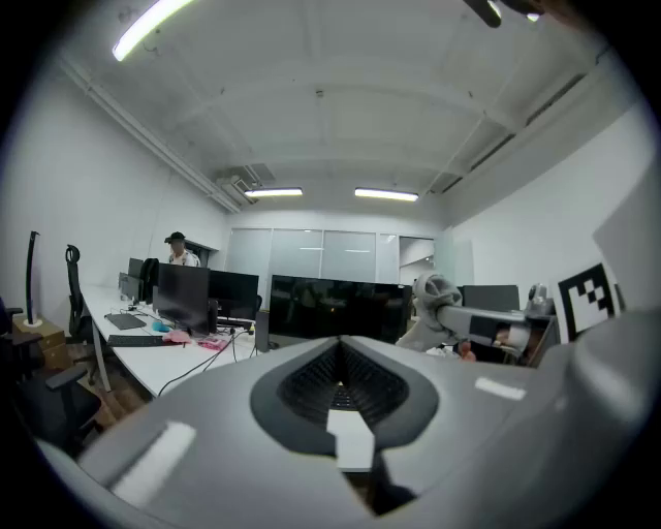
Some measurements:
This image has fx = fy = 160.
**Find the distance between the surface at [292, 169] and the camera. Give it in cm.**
About 318.6 cm.

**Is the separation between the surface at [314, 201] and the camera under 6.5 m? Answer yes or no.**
Yes.

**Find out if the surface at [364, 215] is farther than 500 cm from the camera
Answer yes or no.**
No.

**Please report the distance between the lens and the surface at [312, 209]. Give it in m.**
About 3.438 m.

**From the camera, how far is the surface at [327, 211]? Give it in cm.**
About 341.2 cm.

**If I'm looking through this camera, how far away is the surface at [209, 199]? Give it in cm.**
About 282.0 cm.

